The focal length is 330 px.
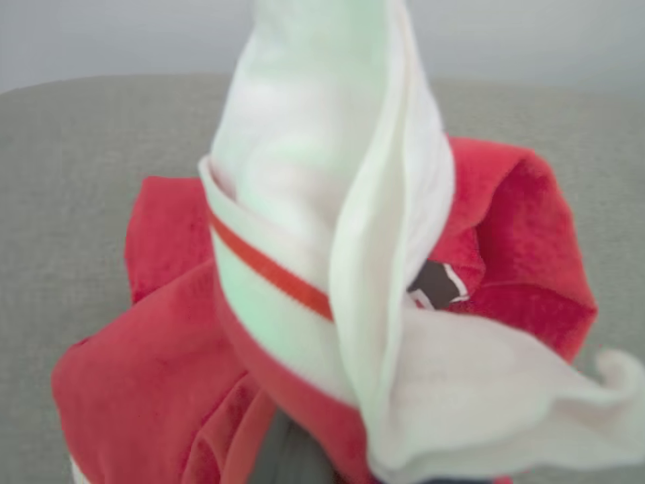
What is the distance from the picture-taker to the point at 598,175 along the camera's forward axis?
0.892 ft

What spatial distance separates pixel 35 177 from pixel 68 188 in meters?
0.03

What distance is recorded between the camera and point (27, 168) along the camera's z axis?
27.2cm

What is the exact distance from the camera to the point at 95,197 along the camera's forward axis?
25.7 cm

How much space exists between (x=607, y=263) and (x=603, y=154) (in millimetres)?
120

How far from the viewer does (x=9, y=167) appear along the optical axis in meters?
0.27

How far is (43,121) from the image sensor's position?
291 millimetres

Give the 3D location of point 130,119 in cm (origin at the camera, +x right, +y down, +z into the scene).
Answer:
(-15.7, -10.0, 28.6)

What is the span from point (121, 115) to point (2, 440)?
0.770 feet

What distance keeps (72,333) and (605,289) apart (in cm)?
36.6

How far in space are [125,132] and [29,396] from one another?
0.19m

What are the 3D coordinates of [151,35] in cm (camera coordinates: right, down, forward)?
(-18.8, -22.8, 37.6)

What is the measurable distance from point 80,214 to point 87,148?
0.06 meters

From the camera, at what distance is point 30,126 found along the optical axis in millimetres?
290

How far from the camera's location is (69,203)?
256mm

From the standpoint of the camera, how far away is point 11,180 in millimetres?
268

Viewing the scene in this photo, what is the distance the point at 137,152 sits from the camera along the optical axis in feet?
0.89

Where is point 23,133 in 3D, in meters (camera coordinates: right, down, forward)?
(-0.244, -0.089, 0.288)
